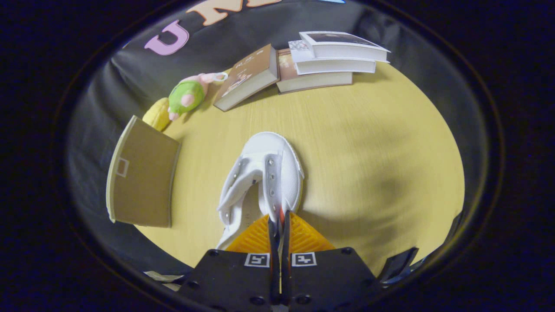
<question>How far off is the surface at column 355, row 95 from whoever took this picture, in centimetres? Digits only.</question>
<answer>21.5</answer>
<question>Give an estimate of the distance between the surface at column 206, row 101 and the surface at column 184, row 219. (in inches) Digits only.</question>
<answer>15.6</answer>
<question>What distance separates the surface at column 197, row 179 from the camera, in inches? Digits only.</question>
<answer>11.0</answer>
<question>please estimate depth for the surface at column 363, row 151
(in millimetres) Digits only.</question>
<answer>187</answer>
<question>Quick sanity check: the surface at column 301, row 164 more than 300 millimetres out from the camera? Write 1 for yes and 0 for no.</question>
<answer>0</answer>
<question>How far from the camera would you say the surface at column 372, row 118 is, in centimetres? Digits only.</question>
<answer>19.5</answer>
